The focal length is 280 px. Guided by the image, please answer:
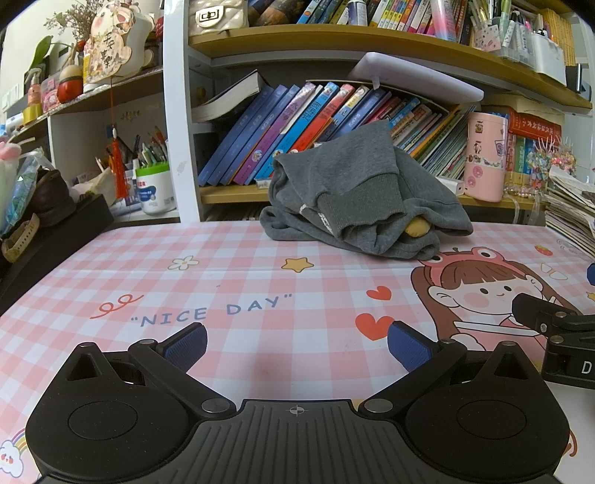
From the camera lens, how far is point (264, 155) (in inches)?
18.88

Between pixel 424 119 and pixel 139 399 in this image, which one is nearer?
pixel 139 399

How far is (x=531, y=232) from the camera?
0.38m

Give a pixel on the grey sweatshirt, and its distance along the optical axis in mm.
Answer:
(366, 197), 291 mm

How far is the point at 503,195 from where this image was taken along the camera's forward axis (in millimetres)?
446

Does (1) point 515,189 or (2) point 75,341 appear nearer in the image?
(2) point 75,341

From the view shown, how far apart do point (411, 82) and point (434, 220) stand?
0.842 feet

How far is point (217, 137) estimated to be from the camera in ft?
1.63

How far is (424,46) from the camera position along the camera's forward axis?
334 mm

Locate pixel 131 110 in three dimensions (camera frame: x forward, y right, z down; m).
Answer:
(0.614, -0.480, -0.422)

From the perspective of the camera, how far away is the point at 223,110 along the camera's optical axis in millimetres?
407

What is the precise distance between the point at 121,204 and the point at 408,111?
2.070 ft

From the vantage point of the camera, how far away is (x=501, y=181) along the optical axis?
393 mm

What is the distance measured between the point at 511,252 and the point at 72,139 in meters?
0.97

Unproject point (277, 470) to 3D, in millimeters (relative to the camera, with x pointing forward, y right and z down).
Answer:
(39, -4, 38)

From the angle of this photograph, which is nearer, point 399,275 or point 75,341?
point 75,341

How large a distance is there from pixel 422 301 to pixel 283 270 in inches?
5.73

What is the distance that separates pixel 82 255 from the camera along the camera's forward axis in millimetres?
351
